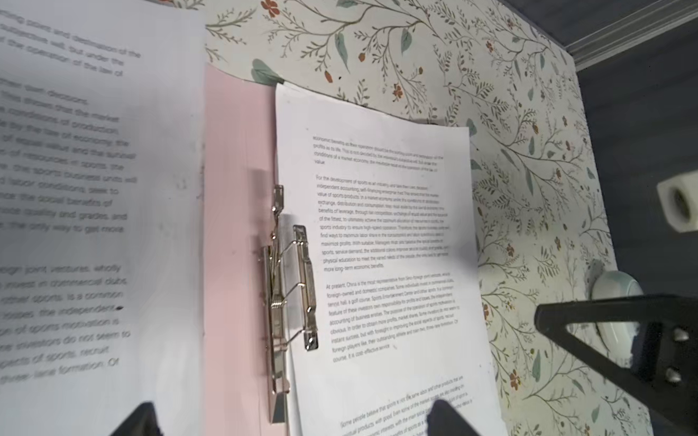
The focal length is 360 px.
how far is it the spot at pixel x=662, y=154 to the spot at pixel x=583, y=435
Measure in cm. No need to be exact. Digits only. 47
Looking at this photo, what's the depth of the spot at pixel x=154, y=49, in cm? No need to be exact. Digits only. 19
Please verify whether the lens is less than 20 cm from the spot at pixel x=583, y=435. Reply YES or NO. NO.
